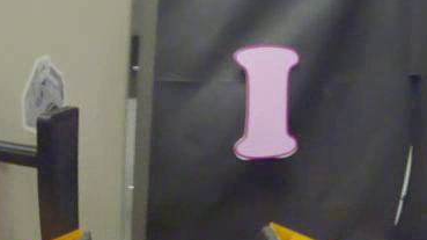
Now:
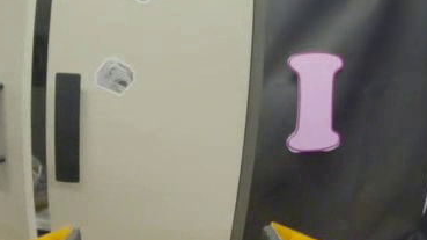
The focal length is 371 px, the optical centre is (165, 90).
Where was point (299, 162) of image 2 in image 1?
[247, 170]
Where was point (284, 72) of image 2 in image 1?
[230, 68]
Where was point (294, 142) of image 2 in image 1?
[243, 148]
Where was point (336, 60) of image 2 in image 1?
[291, 55]
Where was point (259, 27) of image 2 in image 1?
[149, 9]
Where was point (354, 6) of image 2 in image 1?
out of view
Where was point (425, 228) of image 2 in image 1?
out of view
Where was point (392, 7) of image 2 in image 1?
out of view
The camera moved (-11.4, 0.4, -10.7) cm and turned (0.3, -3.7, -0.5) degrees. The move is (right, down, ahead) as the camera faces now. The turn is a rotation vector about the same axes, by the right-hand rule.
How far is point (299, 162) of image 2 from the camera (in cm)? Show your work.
Match in image 1: (247, 170)
Lens distortion: too large to triangulate
Depth by eye ≈ 101.9 cm
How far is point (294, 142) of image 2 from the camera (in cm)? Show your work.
Match in image 1: (243, 148)
Lens distortion: too large to triangulate
Depth by eye ≈ 102.0 cm
